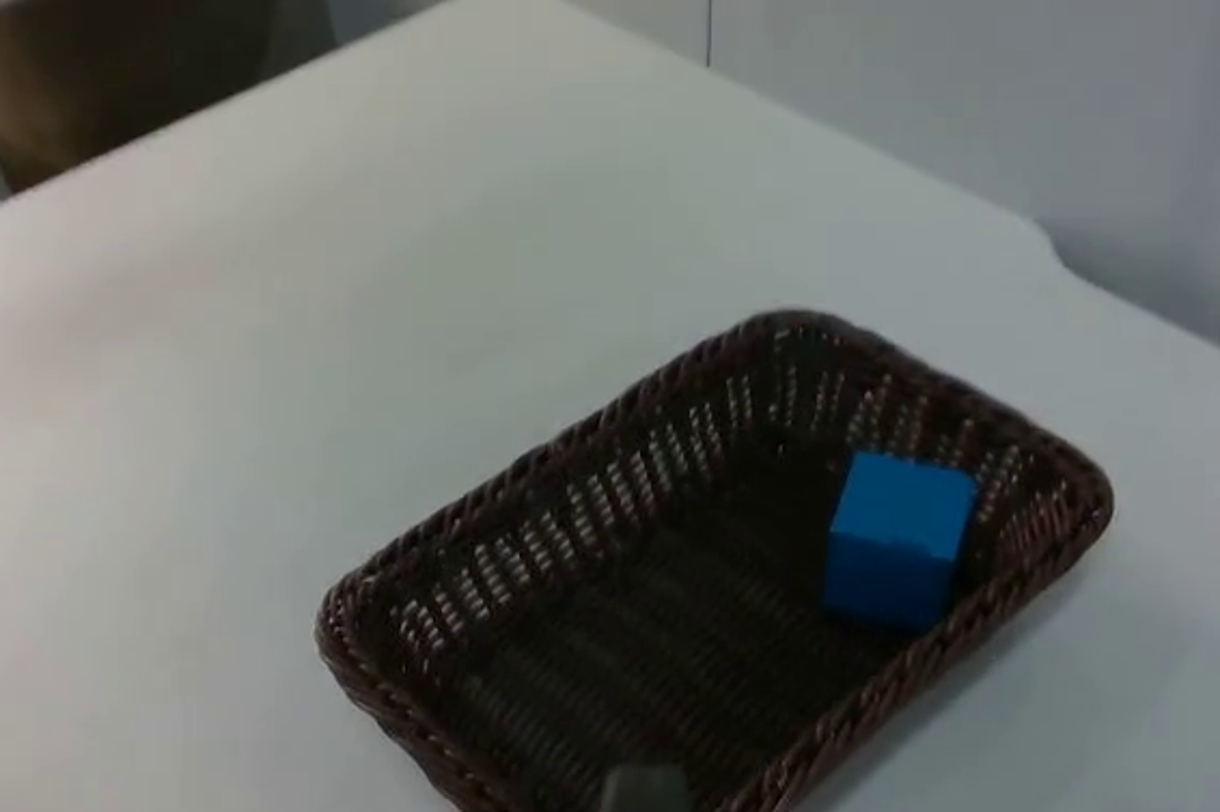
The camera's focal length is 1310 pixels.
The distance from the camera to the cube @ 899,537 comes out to 0.540 m.
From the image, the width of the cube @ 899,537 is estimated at 0.052 m.
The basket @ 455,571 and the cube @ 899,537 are 0.186 m apart.
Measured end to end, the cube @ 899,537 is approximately 0.073 m.
